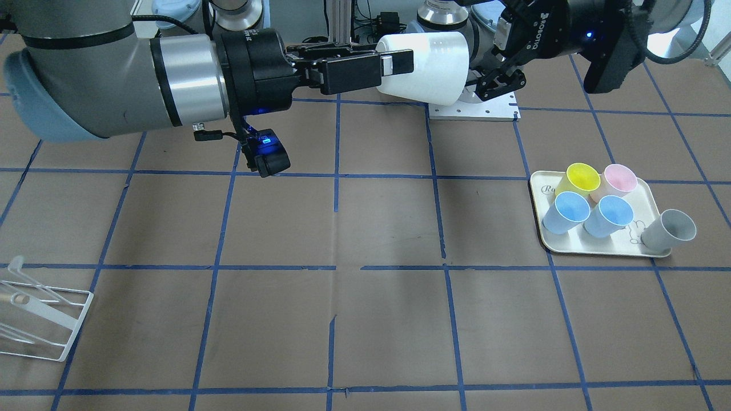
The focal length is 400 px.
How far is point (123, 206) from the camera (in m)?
0.902
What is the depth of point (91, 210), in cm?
89.2
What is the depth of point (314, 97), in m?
1.094
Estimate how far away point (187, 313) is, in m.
0.795
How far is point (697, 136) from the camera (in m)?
1.089
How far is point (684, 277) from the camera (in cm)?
87.6
